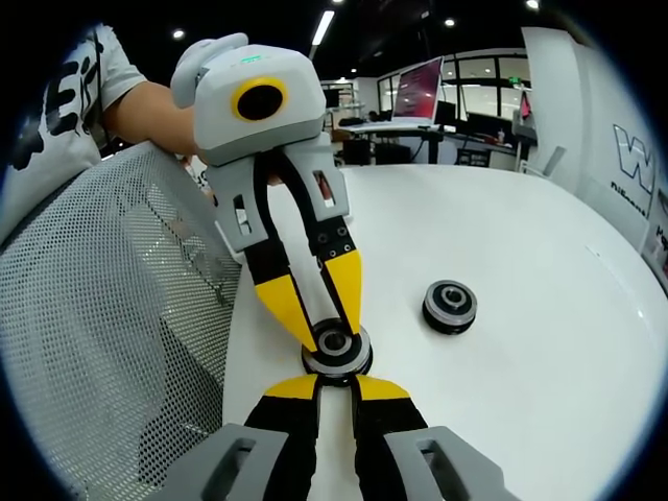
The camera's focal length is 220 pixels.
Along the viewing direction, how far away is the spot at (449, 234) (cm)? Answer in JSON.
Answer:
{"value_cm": 24.6}
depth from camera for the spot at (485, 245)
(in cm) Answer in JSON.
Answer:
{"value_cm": 22.3}
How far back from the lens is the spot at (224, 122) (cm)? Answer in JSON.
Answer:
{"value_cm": 7.6}
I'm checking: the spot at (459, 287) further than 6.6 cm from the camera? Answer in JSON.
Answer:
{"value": true}
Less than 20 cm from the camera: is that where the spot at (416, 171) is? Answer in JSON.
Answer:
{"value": false}
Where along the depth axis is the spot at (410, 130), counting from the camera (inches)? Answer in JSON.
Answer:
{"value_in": 20.4}
